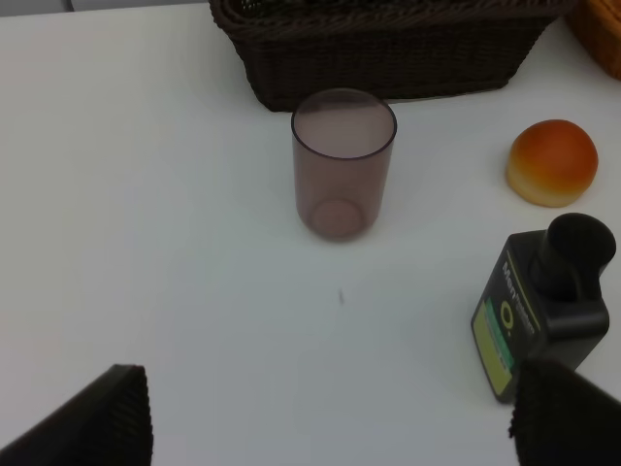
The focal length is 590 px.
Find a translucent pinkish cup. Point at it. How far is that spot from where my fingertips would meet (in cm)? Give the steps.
Where the fingertips would meet: pixel (332, 379), depth ~ 12.4 cm
Translucent pinkish cup: pixel (344, 160), depth ~ 35.3 cm
Forward = object depth - fingertip depth = 35.3 - 12.4 = 22.9 cm
Right of the fingertips ~ 1.4 cm
Down from the fingertips ~ -7.5 cm
Distance = sqrt(forward**2 + right**2 + down**2) = sqrt(22.9**2 + 1.4**2 + (-7.5)**2) = 24.1 cm
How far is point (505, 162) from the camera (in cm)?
48.4
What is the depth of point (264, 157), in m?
0.483
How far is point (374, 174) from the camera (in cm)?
37.1
